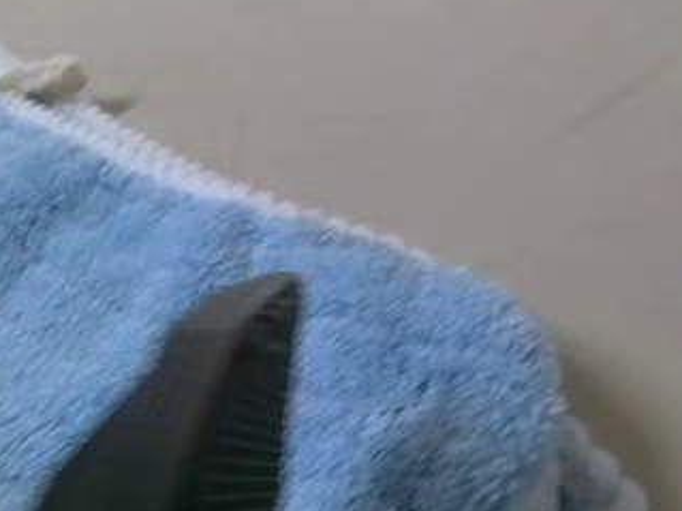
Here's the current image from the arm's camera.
Q1. the camera and the spot at pixel (569, 142) more than 25 cm apart? Yes or no?
A1. no

Q2. Tell me if the spot at pixel (567, 447) is nearer to the camera than 7.2 cm. Yes or no?
A2. no

Q3. What's the distance to the spot at pixel (633, 227) from the camera position? (Unit: cm)
A3. ~15.5 cm

Q4. Which has the larger distance to the camera, the spot at pixel (54, 208) or the spot at pixel (571, 460)?
A4. the spot at pixel (54, 208)

Q5. How do the spot at pixel (231, 390) and the spot at pixel (443, 469) compare, which is closer to the camera?
A5. the spot at pixel (231, 390)

Q6. what is distance between the spot at pixel (567, 447) and the spot at pixel (443, 469)
(Unit: cm)
A6. ~2.0 cm

